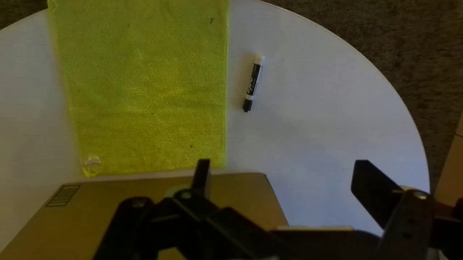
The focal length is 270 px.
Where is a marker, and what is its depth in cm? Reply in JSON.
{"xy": [259, 58], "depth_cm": 53.8}
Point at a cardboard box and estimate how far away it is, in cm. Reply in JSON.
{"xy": [62, 234], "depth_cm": 45.1}
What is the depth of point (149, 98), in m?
0.549
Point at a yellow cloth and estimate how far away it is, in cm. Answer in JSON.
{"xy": [142, 48], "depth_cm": 51.0}
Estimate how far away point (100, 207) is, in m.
0.519
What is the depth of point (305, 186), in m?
0.662
